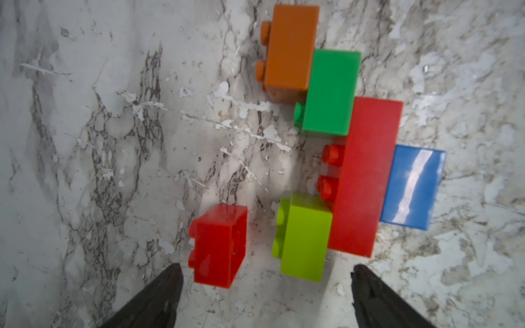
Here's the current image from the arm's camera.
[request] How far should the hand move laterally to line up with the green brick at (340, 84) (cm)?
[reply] 3.0 centimeters to the right.
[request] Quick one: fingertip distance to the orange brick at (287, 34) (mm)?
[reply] approx 104 millimeters
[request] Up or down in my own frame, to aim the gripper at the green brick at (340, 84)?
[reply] In the gripper's own frame, pointing straight at the green brick at (340, 84) requires the gripper to move up.
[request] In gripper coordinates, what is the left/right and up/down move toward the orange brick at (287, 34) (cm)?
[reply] Shift 0.9 centimeters to the right and 10.0 centimeters up.
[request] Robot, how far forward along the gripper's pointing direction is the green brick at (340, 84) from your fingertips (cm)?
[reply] Something like 1.8 centimeters.
